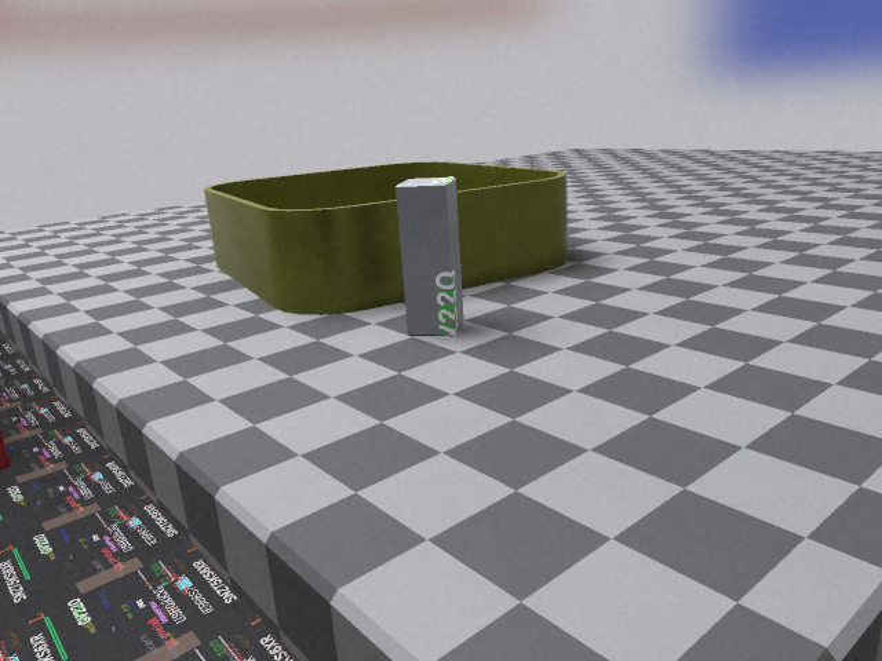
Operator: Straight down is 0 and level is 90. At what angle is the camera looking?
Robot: 72 deg
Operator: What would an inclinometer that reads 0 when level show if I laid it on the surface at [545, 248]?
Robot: 90 deg
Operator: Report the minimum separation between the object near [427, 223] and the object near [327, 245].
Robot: 1.2 inches
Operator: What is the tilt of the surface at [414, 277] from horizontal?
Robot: 90 deg
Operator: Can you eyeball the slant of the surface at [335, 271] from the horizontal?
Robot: 90 deg
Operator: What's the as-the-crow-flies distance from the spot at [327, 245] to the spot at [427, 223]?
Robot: 2.4 inches
